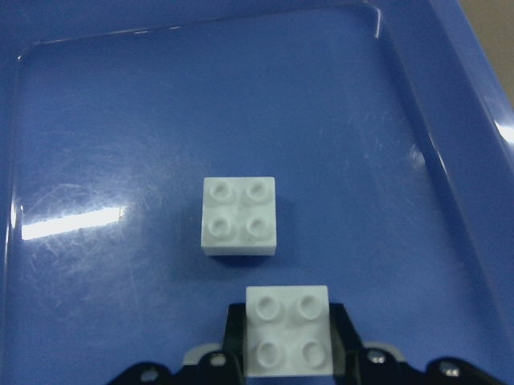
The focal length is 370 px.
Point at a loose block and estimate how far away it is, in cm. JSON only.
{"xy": [239, 215], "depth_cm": 16.2}
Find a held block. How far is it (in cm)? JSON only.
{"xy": [288, 341], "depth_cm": 13.9}
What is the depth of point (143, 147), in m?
0.196
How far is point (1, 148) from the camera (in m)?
0.190
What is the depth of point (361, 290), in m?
0.170
